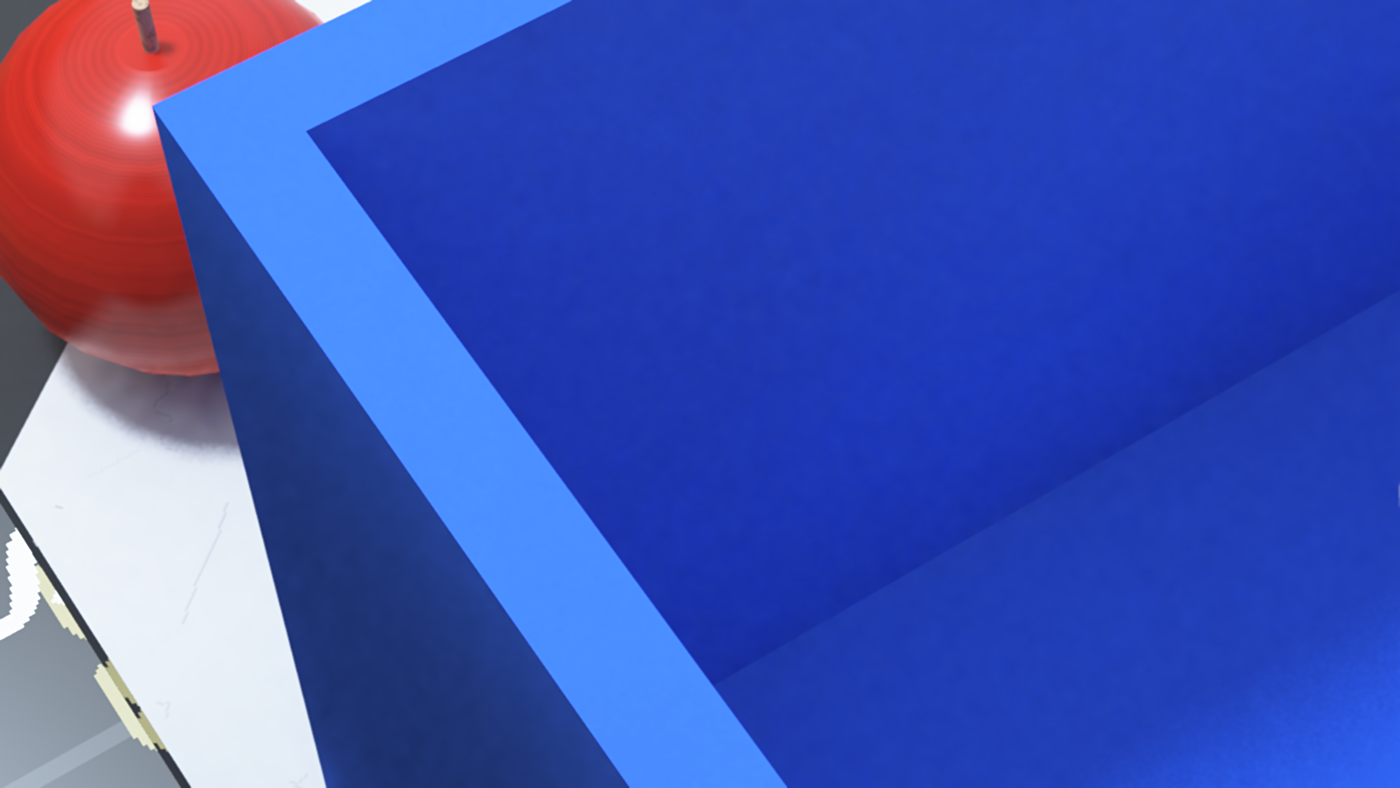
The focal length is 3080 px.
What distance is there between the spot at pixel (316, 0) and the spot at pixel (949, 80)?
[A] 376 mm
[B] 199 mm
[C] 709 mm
[B]

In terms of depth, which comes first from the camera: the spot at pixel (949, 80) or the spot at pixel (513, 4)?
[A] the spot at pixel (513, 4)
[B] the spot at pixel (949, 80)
[A]

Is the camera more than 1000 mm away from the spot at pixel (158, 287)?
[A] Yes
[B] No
[B]

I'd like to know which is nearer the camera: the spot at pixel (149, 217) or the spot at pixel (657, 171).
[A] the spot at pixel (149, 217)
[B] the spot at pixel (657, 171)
[B]

